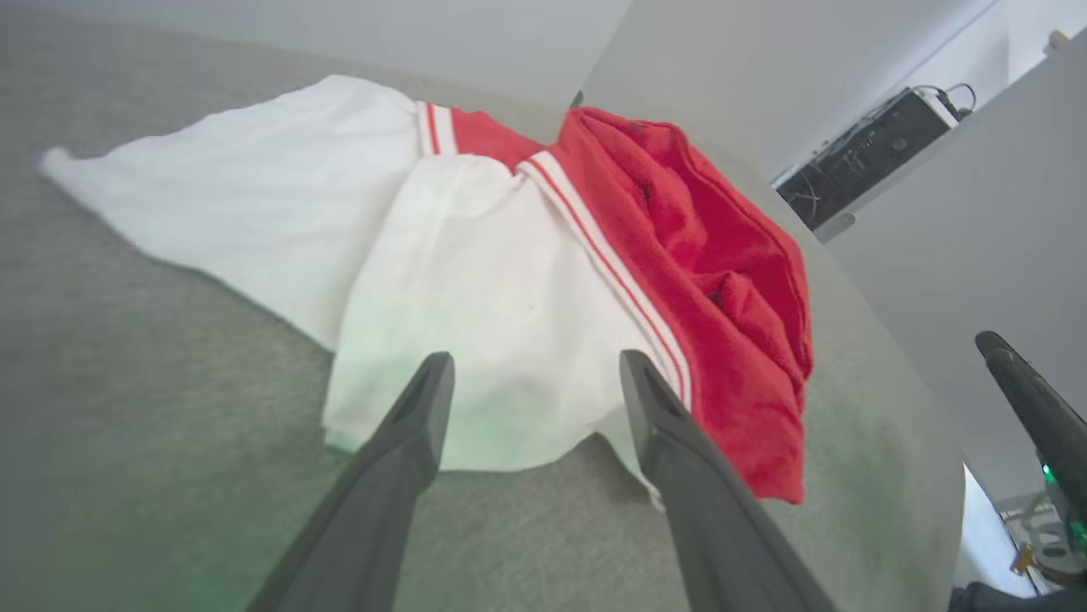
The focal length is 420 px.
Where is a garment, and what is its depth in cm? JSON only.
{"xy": [425, 235], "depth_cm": 14.3}
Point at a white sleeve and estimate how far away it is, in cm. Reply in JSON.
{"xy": [250, 196], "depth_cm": 13.9}
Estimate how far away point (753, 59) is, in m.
0.795
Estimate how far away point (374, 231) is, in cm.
15.4
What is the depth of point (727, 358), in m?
0.161
